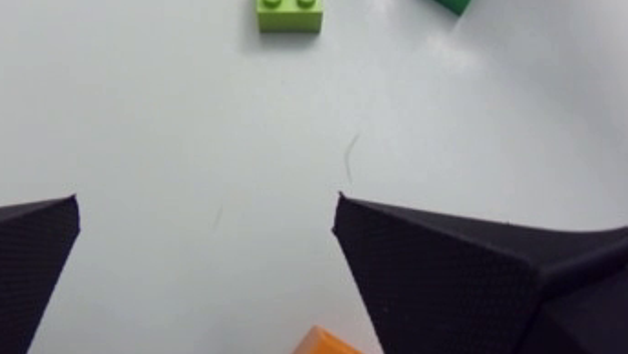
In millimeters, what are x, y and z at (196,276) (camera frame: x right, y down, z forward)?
(-49, 44, 173)

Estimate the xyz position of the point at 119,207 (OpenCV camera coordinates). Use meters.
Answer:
(-0.088, 0.016, 0.175)

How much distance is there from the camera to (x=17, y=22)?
0.188 meters

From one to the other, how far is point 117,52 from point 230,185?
0.093 metres

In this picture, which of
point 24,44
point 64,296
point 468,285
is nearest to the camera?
point 468,285

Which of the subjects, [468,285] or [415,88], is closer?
[468,285]

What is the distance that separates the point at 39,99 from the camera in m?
0.181

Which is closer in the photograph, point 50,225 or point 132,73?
point 50,225

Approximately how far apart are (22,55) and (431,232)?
0.229 meters

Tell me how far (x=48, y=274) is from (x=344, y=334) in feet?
0.414

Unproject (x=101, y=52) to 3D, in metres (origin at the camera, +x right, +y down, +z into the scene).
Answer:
(-0.110, -0.064, 0.189)

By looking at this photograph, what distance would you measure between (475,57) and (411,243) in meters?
0.157

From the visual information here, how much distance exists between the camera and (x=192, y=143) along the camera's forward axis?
184mm

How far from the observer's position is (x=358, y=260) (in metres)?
0.107

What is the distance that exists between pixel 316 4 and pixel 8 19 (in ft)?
0.618

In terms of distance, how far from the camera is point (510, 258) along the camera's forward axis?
54 millimetres

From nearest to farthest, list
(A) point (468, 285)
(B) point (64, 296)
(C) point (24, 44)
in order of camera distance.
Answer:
(A) point (468, 285) → (B) point (64, 296) → (C) point (24, 44)

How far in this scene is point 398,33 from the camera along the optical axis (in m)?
0.203

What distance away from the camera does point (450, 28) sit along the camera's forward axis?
206mm

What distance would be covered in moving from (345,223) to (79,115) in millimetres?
148

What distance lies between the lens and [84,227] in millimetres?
172

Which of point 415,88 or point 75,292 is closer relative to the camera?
point 75,292

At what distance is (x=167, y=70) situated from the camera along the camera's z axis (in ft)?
0.623
